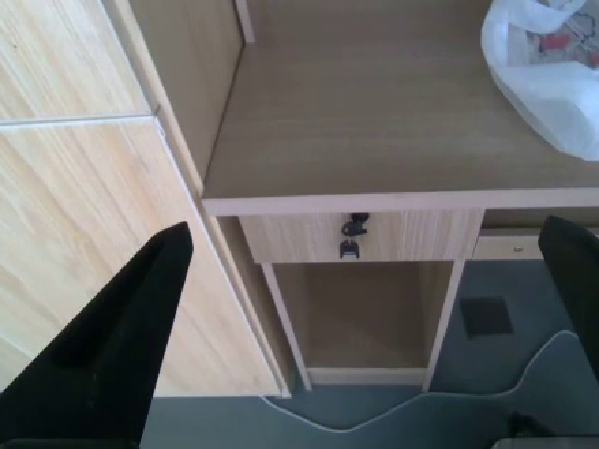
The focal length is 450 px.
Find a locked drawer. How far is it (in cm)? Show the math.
Position in the image: (420, 234)
Edge pixels: (248, 239), (477, 234)
Size in pixels = √((477 − 248)² + (239 − 234)²) = 229 px
Real size ≈ 28.2 cm
Distance from the camera = focal length × real size ÷ size in pixels = 450 × 28.2 ÷ 229 = 55.4 cm
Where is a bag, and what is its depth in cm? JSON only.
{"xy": [584, 73], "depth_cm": 43.2}
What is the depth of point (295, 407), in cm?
105.0
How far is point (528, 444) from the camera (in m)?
0.76
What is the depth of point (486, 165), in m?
0.49
